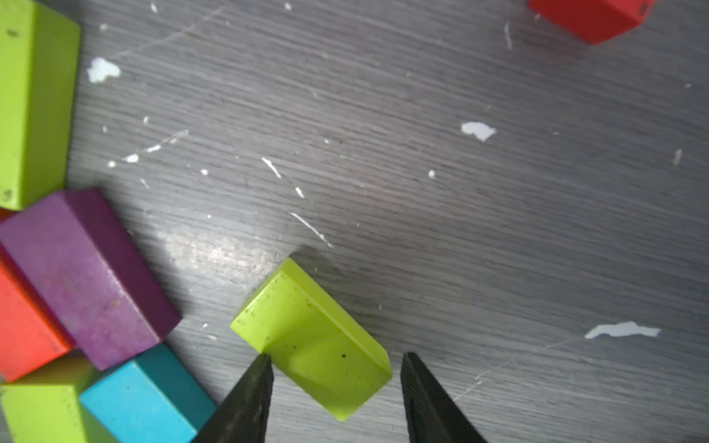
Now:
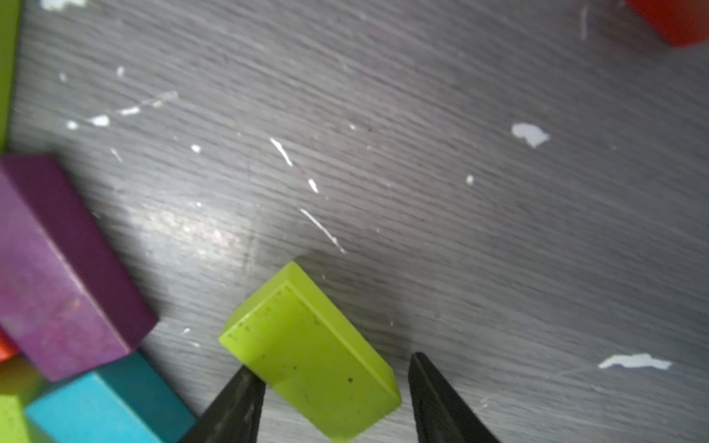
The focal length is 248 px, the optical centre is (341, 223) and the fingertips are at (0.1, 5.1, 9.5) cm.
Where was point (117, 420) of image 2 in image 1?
[152, 403]
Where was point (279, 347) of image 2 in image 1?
[280, 329]
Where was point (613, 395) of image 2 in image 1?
[607, 366]
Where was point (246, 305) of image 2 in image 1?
[251, 296]
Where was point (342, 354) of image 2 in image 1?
[334, 332]
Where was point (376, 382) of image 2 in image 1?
[367, 357]
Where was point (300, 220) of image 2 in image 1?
[291, 222]
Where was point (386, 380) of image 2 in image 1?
[377, 356]
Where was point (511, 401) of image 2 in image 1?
[505, 377]
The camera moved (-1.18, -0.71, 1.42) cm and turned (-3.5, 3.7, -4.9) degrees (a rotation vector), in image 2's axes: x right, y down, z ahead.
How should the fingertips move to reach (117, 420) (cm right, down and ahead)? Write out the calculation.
Match in image 1: (152, 403)
Lens distortion: small
With the camera's turn undone = (152, 403) rotated by (3.5, -3.7, 4.9) degrees = (119, 372)
Parallax in y = 372 − 420 = -48 px
Pixels from centre = 372 − 223 = 149 px
Depth = (focal length × move down − pixels from centre × move ahead) / parallax = (248 × (-0.71) − 149 × 1.42) / (-48) = (-176.08 − 211.58) / (-48) = -387.66 / (-48) = 8.1 cm
Right of the camera ≈ -7.3 cm
Down from the camera ≈ 6.0 cm
From the fingertips = (right, down, depth) − fingertips = (-7.3, 6.0, 8.1) − (0.1, 5.1, 9.5) = (-7.4, 0.9, -1.4) cm
Between the fingers? no
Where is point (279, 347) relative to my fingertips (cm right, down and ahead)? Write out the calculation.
Match in image 1: (280, 329)
Lens distortion: small
With the camera's turn undone = (280, 329) rotated by (3.5, -3.7, 4.9) degrees = (256, 307)
Parallax in y = 307 − 347 = -40 px
Pixels from centre = 307 − 223 = 84 px
Depth = (focal length × move down − pixels from centre × move ahead) / parallax = (248 × (-0.71) − 84 × 1.42) / (-40) = (-176.08 − 119.28) / (-40) = -295.36 / (-40) = 7.4 cm
Right of the camera ≈ -1.8 cm
Down from the camera ≈ 3.4 cm
From the fingertips = (right, down, depth) − fingertips = (-1.8, 3.4, 7.4) − (0.1, 5.1, 9.5) = (-1.9, -1.7, -2.1) cm
Between the fingers? no
